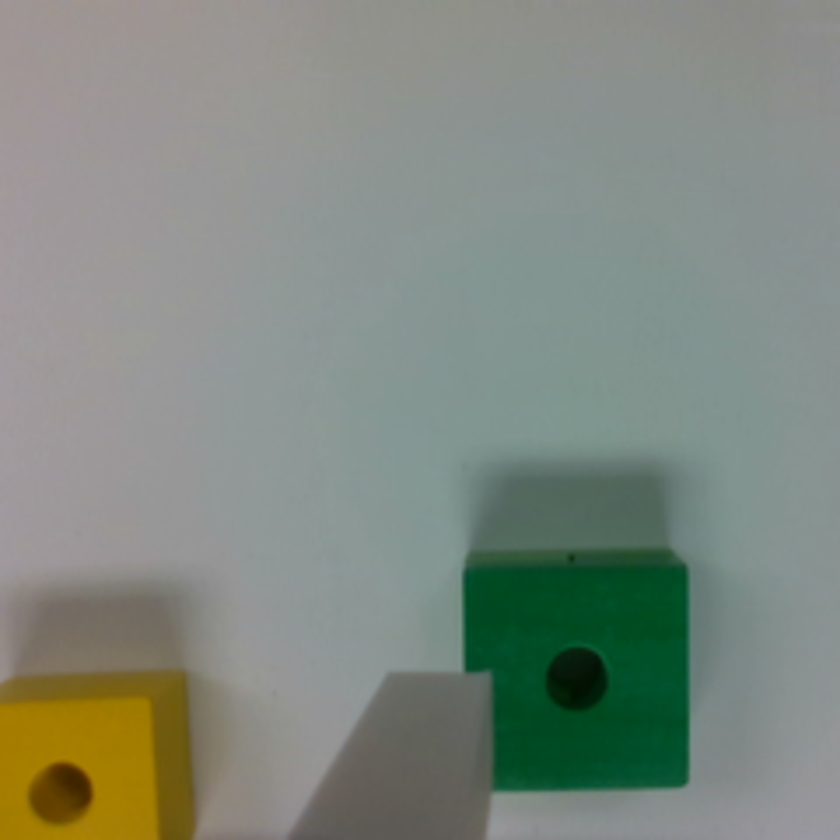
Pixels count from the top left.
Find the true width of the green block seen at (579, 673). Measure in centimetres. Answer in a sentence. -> The green block seen at (579, 673) is roughly 5.5 centimetres across.
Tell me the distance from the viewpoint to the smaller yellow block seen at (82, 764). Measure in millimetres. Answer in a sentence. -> In camera coordinates, the smaller yellow block seen at (82, 764) has a depth of 272 millimetres.
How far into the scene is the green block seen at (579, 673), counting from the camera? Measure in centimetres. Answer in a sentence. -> The green block seen at (579, 673) lies at roughly 28.3 centimetres from the camera.
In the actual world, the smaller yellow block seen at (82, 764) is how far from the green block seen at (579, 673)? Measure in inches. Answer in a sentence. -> distance from the smaller yellow block seen at (82, 764) to the green block seen at (579, 673) is roughly 5.0 inches
